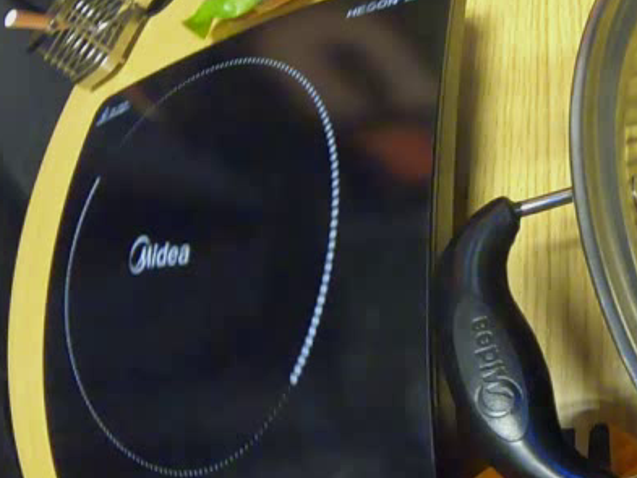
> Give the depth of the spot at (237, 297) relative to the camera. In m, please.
0.19 m or so.
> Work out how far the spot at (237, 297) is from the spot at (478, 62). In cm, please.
I'd say 16 cm.
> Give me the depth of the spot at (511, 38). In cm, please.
That's 21 cm.
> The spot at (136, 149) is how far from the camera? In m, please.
About 0.28 m from the camera.
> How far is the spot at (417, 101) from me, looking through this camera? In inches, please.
Depth: 7 in.
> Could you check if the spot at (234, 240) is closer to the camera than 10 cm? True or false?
false
